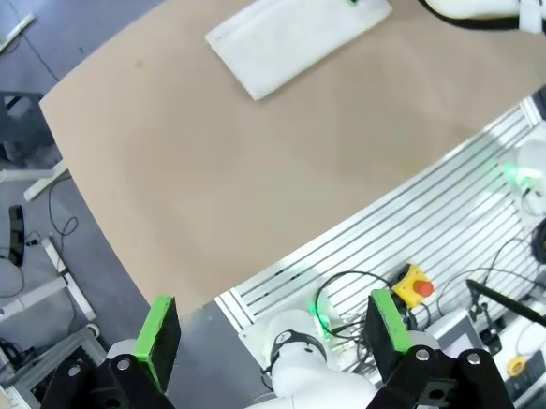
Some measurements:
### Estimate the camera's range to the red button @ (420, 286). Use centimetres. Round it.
71 centimetres

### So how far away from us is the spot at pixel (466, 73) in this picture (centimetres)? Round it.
63 centimetres

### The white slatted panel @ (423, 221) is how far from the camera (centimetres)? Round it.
79 centimetres

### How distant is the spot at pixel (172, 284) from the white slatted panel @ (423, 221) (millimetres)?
611 millimetres

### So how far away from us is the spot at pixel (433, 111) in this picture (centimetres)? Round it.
64 centimetres

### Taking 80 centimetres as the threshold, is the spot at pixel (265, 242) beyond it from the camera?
nope

